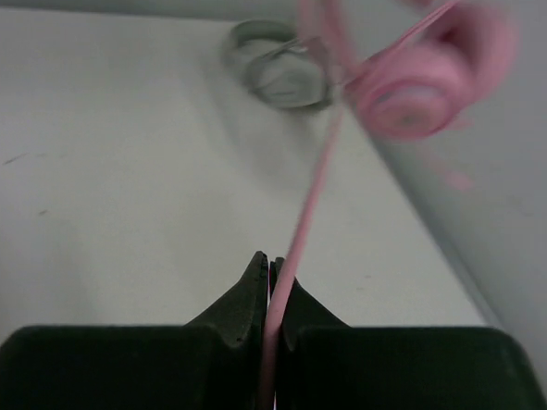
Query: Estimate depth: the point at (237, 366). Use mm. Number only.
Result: 46
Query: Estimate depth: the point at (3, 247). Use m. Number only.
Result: 0.37
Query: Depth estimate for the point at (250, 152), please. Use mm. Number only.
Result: 572
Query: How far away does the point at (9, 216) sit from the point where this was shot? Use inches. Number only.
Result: 15
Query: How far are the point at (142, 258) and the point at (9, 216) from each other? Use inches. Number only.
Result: 6
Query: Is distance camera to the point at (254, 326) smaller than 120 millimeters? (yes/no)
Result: yes
